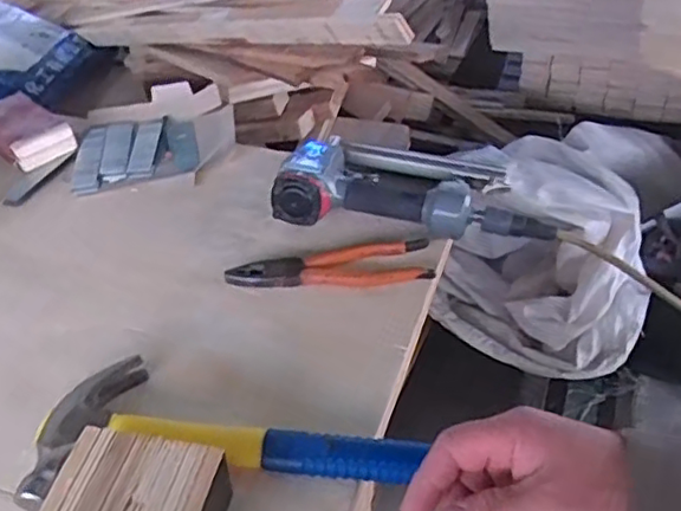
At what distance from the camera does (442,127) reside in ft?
5.072

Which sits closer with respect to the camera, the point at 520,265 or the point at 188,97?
the point at 188,97

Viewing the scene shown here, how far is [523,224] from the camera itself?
0.718 meters

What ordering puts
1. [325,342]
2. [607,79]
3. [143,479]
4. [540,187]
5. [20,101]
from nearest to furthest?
[143,479] → [325,342] → [20,101] → [540,187] → [607,79]

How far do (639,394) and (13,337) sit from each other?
0.964 meters

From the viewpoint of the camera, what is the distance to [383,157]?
31.91 inches

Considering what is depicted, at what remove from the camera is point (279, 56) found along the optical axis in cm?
110.0

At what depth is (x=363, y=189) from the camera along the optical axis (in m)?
0.727

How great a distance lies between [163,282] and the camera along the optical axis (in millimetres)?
699

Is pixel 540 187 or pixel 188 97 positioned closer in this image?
pixel 188 97

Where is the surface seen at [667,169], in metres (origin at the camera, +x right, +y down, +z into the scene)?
(0.623, -0.163, 1.359)

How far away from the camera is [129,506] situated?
1.508 feet

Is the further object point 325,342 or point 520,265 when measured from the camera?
point 520,265

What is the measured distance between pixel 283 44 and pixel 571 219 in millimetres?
501

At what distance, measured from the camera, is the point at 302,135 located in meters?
1.281

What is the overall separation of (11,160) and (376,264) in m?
0.465

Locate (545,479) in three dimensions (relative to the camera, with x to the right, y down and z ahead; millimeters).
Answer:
(106, 116, 370)

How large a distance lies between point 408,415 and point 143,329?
67.9 centimetres

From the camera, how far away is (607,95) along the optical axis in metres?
1.820

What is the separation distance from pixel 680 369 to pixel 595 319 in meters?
0.199

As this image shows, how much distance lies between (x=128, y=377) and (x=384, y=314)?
232mm

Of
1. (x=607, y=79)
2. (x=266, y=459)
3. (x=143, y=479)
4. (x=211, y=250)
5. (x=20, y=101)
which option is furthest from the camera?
(x=607, y=79)

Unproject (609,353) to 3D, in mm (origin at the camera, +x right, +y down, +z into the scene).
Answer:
(428, 155, 1133)
